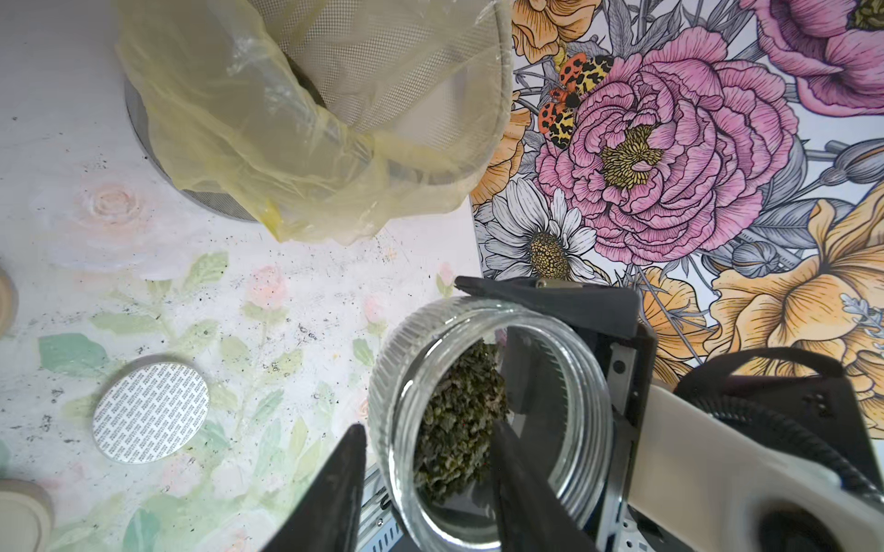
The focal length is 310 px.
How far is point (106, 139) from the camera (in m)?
0.28
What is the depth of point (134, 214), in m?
0.29
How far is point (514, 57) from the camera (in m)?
0.66
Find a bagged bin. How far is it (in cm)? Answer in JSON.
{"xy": [406, 67], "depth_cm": 32.5}
